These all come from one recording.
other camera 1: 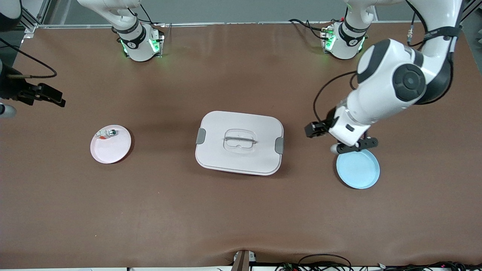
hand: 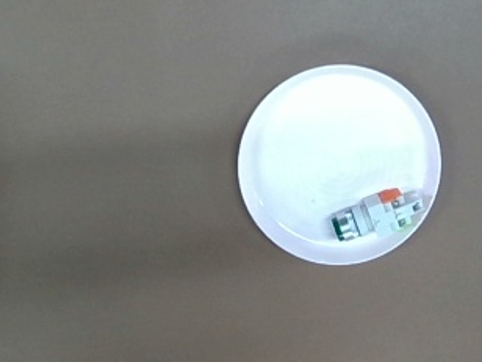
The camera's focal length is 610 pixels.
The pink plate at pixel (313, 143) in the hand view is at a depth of 56cm.
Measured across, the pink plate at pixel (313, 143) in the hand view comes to 19cm.
